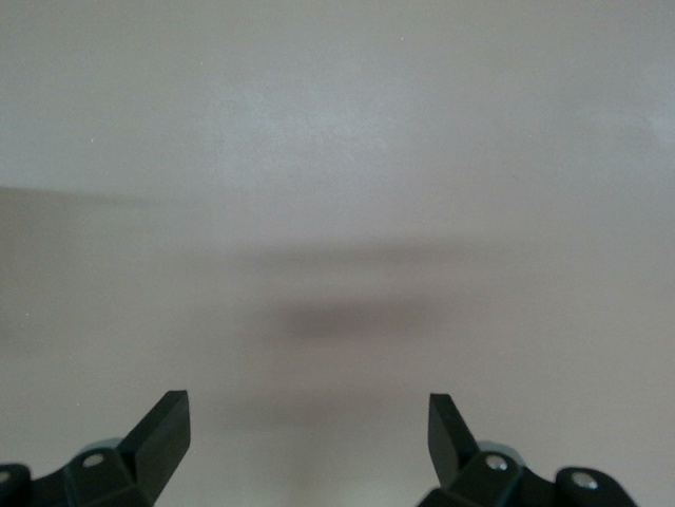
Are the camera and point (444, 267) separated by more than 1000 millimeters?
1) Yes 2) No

2

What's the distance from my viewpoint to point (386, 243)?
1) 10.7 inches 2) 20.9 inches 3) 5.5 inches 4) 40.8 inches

2

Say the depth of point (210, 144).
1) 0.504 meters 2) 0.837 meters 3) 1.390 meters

1

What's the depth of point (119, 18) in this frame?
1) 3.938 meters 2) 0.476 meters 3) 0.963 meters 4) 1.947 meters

2

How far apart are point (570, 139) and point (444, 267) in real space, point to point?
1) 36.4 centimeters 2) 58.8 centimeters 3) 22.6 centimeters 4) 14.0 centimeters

3

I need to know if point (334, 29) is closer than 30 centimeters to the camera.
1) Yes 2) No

2

